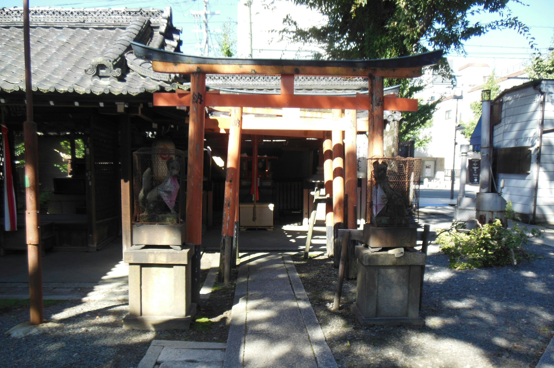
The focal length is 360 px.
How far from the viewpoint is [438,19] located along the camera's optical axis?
9.79 metres

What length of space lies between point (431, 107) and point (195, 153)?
11.7m

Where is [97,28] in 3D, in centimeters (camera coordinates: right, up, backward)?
(-403, 349, -812)

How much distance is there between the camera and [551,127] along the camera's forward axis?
390 inches

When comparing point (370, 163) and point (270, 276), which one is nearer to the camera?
point (370, 163)

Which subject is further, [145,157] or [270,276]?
[270,276]

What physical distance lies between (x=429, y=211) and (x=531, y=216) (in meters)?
4.05

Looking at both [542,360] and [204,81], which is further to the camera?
[204,81]

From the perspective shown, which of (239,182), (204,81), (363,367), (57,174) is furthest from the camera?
(57,174)

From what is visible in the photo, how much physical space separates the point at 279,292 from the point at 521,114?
981 centimetres

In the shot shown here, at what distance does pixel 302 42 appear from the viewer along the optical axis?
13.0 metres

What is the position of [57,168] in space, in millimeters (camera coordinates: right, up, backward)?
(-10223, 727, -16844)

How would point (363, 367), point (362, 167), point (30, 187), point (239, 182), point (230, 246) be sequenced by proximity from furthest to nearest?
point (239, 182), point (362, 167), point (230, 246), point (30, 187), point (363, 367)

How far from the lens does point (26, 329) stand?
12.7 feet

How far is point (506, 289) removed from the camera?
5.05m

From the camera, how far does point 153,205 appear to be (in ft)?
13.5

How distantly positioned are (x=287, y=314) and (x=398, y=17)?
8.07 meters

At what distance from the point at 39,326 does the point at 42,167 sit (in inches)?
594

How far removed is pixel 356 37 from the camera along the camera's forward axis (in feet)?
39.1

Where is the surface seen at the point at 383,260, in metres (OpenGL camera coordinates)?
(1.17, -0.84, -3.95)

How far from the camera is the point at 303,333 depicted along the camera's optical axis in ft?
12.7

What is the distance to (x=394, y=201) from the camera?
4027 mm

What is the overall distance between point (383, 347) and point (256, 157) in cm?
626
